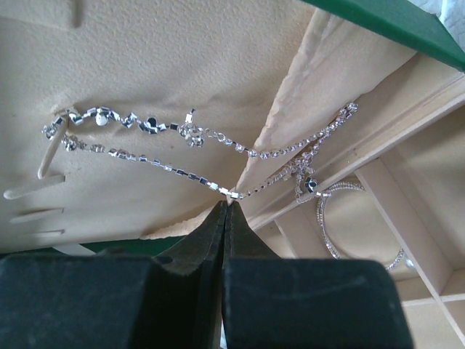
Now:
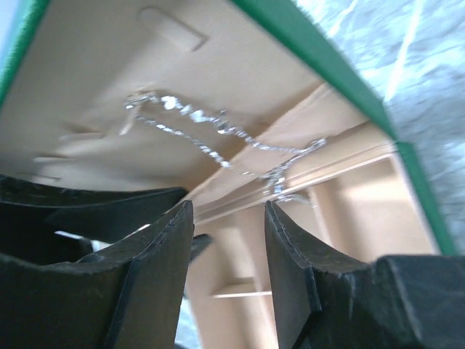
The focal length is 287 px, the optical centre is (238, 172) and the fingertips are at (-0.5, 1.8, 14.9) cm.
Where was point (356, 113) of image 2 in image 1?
[392, 46]
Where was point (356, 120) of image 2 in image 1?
[396, 58]
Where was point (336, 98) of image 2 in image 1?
[349, 32]
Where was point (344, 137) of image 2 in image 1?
[389, 86]
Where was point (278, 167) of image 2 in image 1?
[303, 157]
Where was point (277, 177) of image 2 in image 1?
[307, 167]
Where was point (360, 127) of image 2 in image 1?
[409, 66]
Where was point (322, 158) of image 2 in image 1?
[360, 126]
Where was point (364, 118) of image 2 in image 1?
[408, 50]
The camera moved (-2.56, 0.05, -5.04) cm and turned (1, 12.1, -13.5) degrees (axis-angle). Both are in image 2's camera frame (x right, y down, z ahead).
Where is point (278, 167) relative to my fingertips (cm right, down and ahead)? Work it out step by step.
Same point in image 1: (303, 157)
Lens distortion: small
Without the rotation = (303, 157) rotated by (-1, -12.1, 13.5) degrees = (243, 170)
Parallax in x = 243 - 278 = -35 px
Pixels from centre = 243 - 238 = 5 px
Depth = (focal length × move right - pixels from centre × move ahead) / parallax = (287 × (-2.56) - 5 × (-5.04)) / (-35) = (-734.72 - (-25.2)) / (-35) = -709.52 / (-35) = 20.3 cm
Right of the camera = (x - centre x) × depth / focal length = (278 - 238) × 20.3 / 287 = 2.8 cm
Down from the camera = (y - centre y) × depth / focal length = (167 - 172) × 20.3 / 287 = -0.4 cm
Offset = (right, down, depth) - fingertips = (2.8, -0.4, 20.3) - (-0.5, 1.8, 14.9) = (3.3, -2.2, 5.4) cm
Between the fingers? no
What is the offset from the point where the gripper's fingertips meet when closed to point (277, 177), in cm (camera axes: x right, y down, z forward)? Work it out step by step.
Same point in image 1: (307, 167)
Lens distortion: small
Without the rotation = (307, 167) rotated by (-1, -12.1, 13.5) degrees = (244, 181)
Parallax in x = 244 - 277 = -33 px
Pixels from centre = 244 - 238 = 6 px
Depth = (focal length × move right - pixels from centre × move ahead) / parallax = (287 × (-2.56) - 6 × (-5.04)) / (-33) = (-734.72 - (-30.24)) / (-33) = -704.48 / (-33) = 21.3 cm
Right of the camera = (x - centre x) × depth / focal length = (277 - 238) × 21.3 / 287 = 2.9 cm
Down from the camera = (y - centre y) × depth / focal length = (177 - 172) × 21.3 / 287 = 0.4 cm
Offset = (right, down, depth) - fingertips = (2.9, 0.4, 21.3) - (-0.5, 1.8, 14.9) = (3.4, -1.4, 6.4) cm
Between the fingers? no
